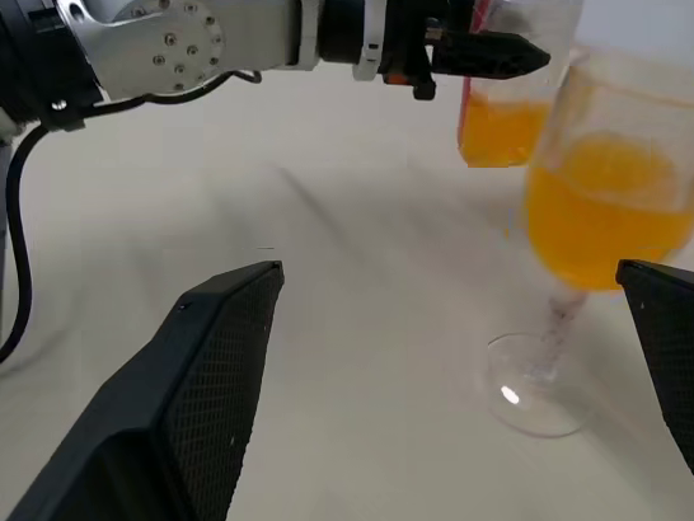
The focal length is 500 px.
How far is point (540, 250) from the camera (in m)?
0.214
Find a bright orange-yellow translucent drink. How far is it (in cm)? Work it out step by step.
Location: (605, 209)
Endpoints: (535, 249), (675, 168)
Size in the image = √((675 - 535)² + (249 - 168)²) = 162 px
Real size ≈ 6.3 cm
Distance = focal length × real size / size in the image = 500 × 6.3 / 162 = 19.4 cm
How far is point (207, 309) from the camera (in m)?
0.074
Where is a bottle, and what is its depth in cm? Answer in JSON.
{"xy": [531, 0], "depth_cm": 28.0}
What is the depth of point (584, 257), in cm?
19.9
